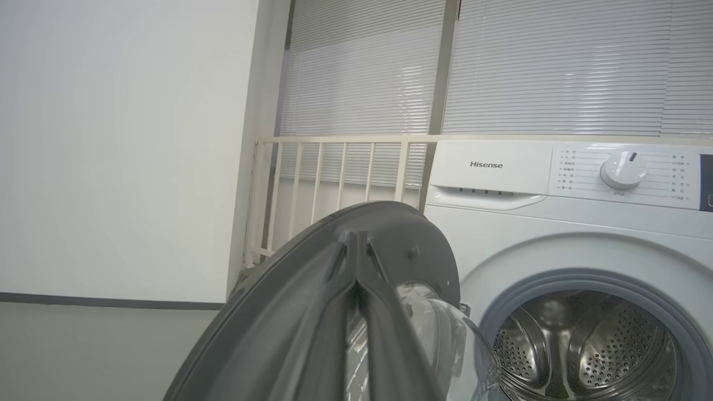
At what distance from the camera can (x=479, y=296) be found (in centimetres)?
51.1

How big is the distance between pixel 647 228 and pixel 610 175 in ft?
0.299

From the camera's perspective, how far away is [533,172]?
1.533 ft

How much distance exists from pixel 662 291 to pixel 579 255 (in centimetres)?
11.1

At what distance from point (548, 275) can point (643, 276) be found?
12.2 centimetres

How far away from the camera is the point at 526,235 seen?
0.467 metres

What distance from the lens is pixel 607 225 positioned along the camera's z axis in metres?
0.402

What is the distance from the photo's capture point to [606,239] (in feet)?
1.342

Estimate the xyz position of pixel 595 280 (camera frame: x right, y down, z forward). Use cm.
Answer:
(37.8, 10.6, 41.9)

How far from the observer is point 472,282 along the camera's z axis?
518 millimetres

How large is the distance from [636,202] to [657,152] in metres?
0.077

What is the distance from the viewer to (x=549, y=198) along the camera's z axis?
1.475ft

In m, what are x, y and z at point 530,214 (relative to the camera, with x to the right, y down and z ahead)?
(0.298, 0.001, 0.465)

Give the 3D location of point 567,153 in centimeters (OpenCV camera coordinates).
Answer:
(34.7, -10.0, 44.1)

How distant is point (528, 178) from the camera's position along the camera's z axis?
1.544 feet

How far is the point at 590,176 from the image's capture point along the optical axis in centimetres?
41.9
